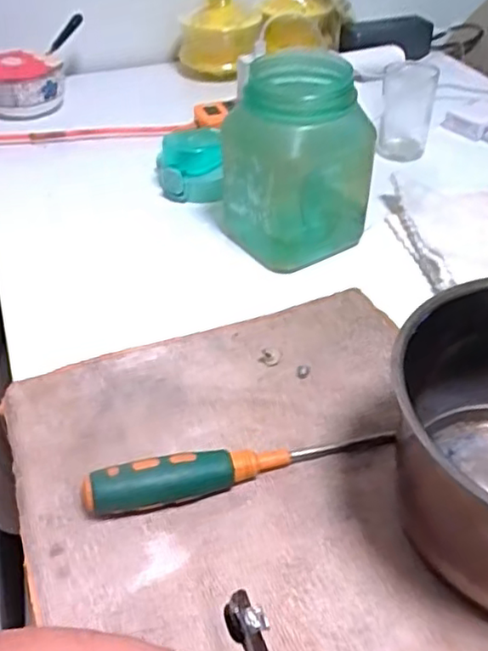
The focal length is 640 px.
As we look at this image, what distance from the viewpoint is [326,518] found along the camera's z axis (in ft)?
1.20

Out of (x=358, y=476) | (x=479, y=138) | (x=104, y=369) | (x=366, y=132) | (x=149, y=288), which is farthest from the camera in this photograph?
(x=149, y=288)

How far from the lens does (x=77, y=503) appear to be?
374 millimetres

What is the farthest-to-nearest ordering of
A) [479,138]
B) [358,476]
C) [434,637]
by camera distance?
[479,138], [358,476], [434,637]

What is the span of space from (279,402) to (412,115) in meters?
0.44

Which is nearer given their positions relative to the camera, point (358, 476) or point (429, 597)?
point (429, 597)

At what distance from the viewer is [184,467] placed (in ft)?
1.20

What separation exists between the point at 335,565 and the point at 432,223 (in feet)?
1.15

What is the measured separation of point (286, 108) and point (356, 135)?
0.221ft

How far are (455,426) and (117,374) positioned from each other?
23.5 cm

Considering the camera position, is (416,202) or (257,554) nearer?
(257,554)

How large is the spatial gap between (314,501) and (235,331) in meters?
0.16

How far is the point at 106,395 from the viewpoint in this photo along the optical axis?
441 mm

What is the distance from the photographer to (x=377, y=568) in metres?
0.34

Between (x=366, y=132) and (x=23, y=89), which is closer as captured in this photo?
(x=366, y=132)

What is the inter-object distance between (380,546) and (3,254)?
691 mm

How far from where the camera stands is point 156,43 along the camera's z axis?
1.02m

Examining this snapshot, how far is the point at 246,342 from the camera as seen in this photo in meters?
0.48

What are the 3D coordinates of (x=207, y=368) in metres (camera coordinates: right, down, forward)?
(-0.027, 0.031, 0.458)

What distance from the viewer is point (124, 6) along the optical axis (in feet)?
2.88

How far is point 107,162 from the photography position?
2.574ft

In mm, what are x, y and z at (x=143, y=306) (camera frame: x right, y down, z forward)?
(-153, -29, 966)

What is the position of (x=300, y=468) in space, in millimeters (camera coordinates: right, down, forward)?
(35, 89, 391)
